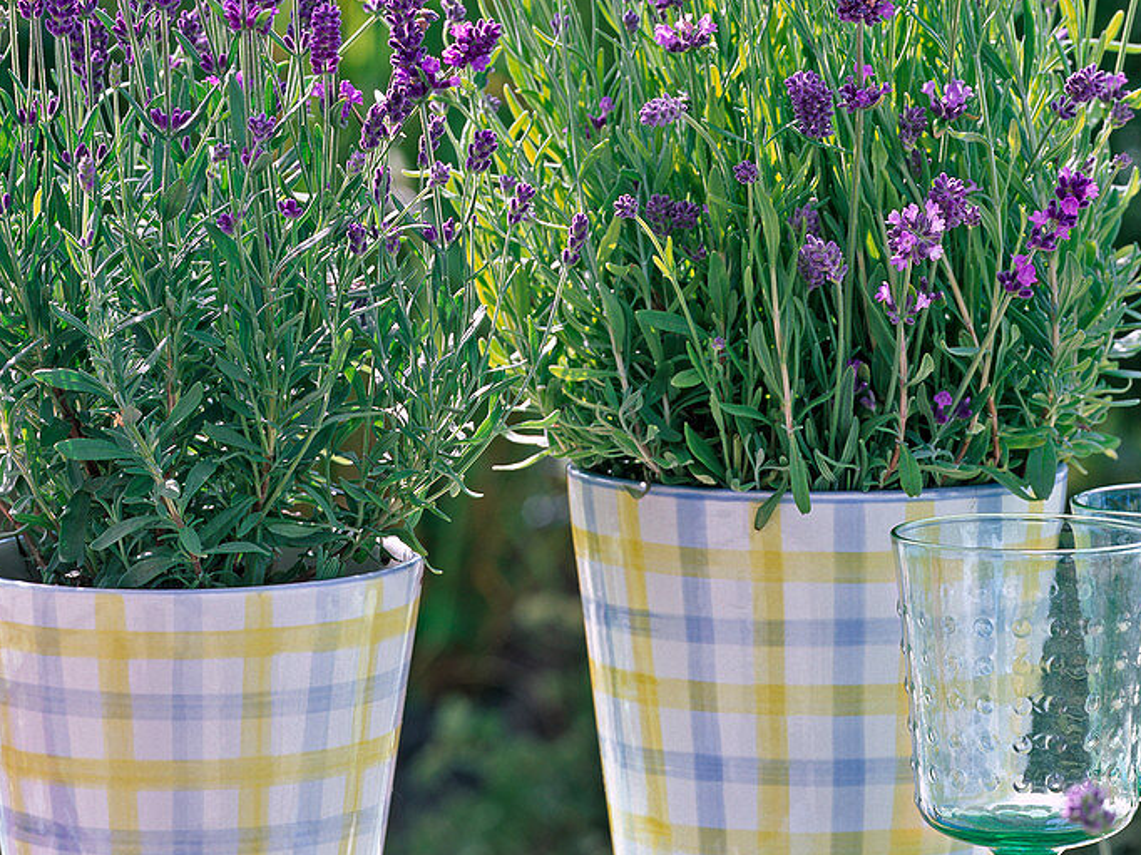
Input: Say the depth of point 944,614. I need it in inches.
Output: around 34.8 inches
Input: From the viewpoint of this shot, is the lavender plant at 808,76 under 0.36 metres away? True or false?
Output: false
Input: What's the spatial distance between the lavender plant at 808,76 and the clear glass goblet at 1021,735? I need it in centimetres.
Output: around 19.5 centimetres
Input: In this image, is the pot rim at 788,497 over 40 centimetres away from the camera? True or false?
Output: true
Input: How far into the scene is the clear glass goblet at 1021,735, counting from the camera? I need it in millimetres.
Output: around 881 millimetres
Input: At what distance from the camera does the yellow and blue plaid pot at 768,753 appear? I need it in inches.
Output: around 37.9 inches
